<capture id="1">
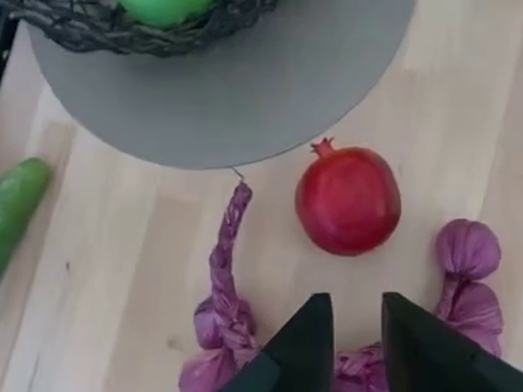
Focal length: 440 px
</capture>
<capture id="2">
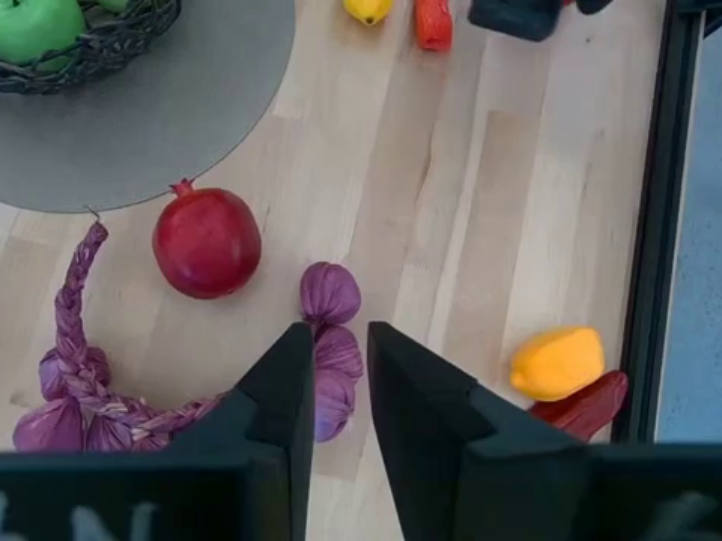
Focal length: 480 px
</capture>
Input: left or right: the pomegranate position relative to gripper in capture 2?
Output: left
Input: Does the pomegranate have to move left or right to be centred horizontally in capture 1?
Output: left
